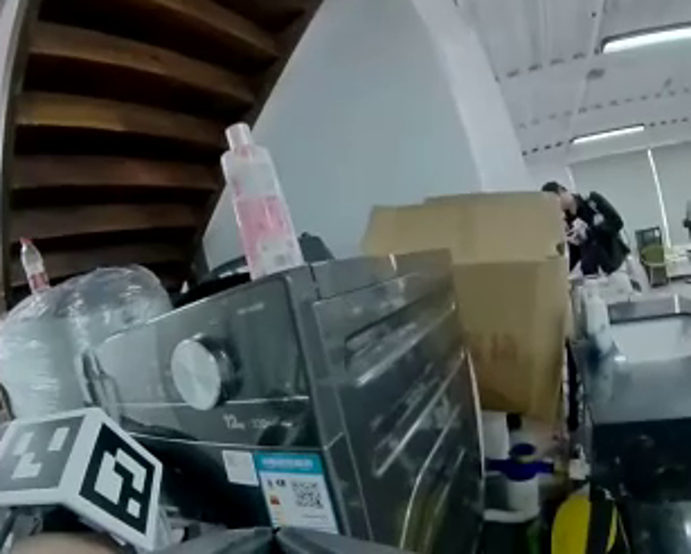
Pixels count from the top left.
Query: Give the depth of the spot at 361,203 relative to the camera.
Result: approx. 1.73 m
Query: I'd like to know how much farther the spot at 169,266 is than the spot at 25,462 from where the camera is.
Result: approx. 2.03 m
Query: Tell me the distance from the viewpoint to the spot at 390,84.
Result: approx. 1.60 m
